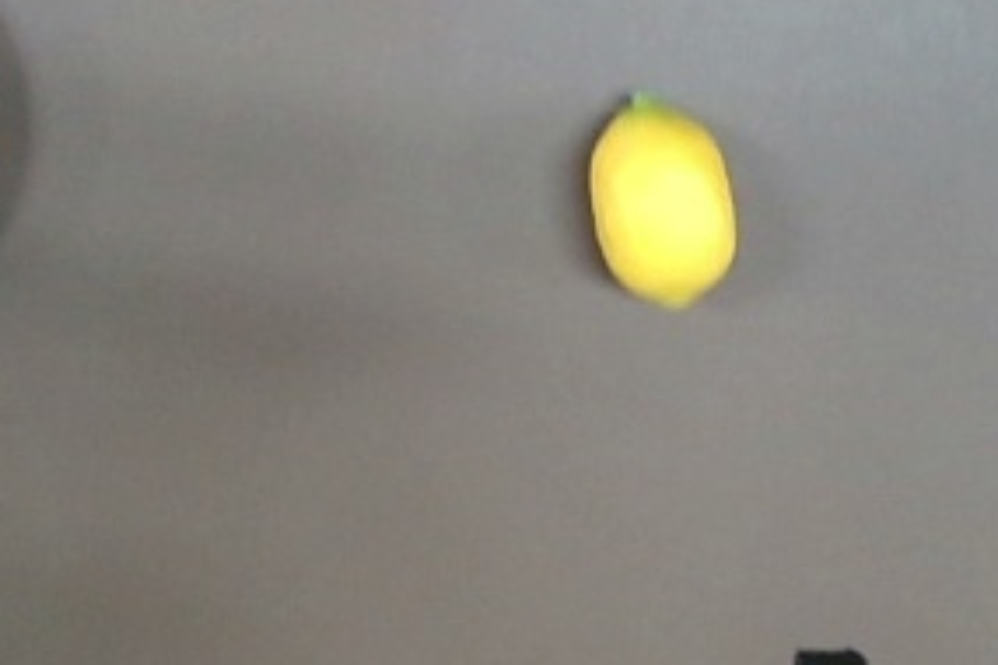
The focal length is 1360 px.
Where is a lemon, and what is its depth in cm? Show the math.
Pixel: (663, 201)
Edges: (649, 98), (675, 306)
Size in the image = √((675 − 649)² + (306 − 98)²) = 210 px
Physical size ≈ 8.9 cm
Distance from the camera = focal length × physical size ÷ size in the image = 1360 × 8.9 ÷ 210 = 57.6 cm
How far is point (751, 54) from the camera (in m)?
0.611
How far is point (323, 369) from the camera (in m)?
0.639
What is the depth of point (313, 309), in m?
0.636
